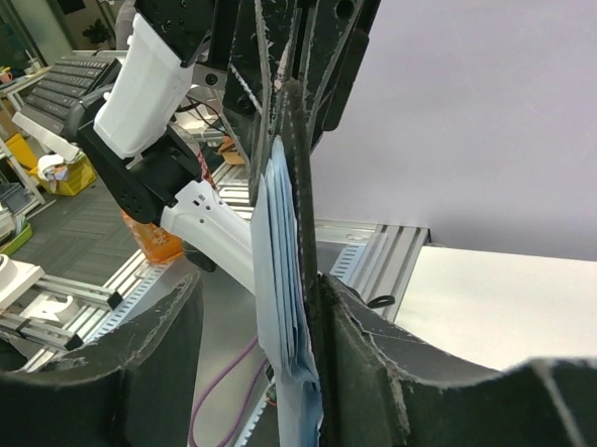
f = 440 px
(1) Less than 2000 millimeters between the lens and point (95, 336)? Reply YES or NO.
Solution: YES
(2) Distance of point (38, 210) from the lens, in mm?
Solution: 3262 millimeters
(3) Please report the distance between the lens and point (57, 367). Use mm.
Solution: 68 millimeters
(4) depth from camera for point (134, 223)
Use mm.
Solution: 800 millimeters
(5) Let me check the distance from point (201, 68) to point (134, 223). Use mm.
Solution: 645 millimeters
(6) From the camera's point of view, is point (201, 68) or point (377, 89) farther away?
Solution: Point (377, 89)
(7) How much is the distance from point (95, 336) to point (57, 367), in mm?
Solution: 776 millimeters
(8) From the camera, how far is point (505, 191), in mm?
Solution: 662 millimeters
